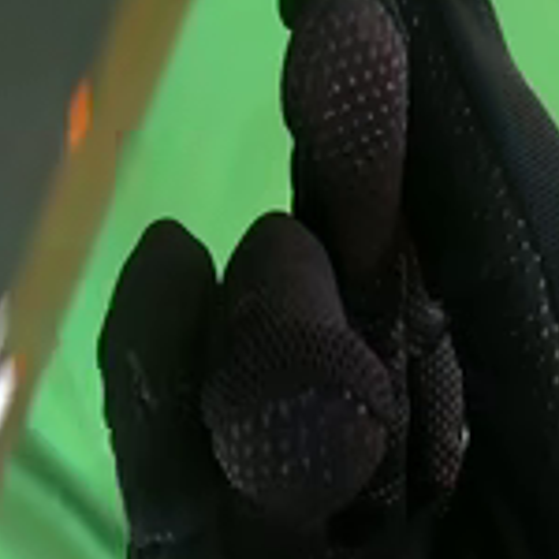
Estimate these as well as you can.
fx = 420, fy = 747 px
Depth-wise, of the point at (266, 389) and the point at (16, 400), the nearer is the point at (266, 389).
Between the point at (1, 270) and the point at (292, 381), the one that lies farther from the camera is the point at (1, 270).
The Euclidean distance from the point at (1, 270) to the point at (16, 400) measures 12.7 centimeters.
